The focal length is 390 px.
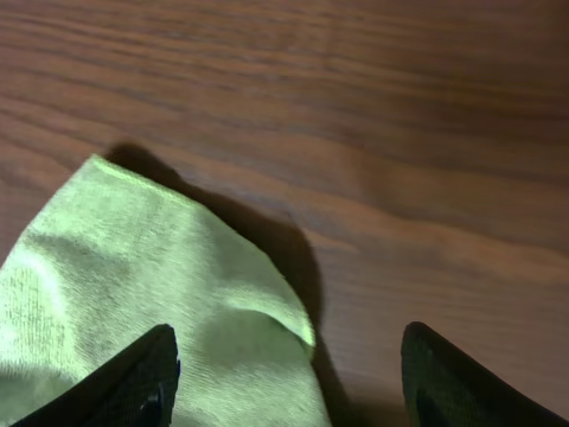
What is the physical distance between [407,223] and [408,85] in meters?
0.07

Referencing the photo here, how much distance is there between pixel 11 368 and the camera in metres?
0.21

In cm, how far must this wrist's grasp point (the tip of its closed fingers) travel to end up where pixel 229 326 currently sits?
9.5

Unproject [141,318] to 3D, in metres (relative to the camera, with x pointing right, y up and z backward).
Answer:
(-0.071, -0.052, -0.191)

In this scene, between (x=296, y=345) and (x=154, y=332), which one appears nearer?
(x=154, y=332)

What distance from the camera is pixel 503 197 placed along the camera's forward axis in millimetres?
177

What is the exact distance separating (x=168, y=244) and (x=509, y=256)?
16.3cm

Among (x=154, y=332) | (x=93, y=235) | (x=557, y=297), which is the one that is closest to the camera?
(x=154, y=332)

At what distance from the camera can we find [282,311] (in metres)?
0.18

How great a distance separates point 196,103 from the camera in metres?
0.20

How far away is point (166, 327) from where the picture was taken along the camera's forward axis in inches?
3.58

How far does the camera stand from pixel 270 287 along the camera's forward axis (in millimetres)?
185

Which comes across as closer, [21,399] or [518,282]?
[518,282]

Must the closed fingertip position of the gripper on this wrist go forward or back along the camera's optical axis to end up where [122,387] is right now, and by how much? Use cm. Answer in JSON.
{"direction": "back", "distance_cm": 2.9}

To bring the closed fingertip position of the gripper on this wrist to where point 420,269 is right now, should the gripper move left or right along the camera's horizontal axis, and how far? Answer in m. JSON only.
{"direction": "right", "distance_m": 0.065}

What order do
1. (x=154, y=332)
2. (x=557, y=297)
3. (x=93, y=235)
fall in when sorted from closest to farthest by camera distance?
(x=154, y=332), (x=557, y=297), (x=93, y=235)

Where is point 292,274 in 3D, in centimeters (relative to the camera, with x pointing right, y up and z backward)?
(0.4, -3.1, -19.3)

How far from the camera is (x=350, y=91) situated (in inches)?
7.23

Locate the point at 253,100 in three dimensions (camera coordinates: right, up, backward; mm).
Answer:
(-15, 56, -191)

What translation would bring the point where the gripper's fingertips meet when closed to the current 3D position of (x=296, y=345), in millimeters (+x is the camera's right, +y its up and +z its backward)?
(6, -30, -93)

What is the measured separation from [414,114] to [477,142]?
0.03m

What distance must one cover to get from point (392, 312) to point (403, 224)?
0.142ft

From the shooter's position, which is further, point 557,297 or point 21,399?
point 21,399

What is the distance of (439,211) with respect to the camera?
0.595 feet

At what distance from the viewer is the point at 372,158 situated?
0.604 ft

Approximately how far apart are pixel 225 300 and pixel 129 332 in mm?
52

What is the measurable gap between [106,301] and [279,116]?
0.411 ft
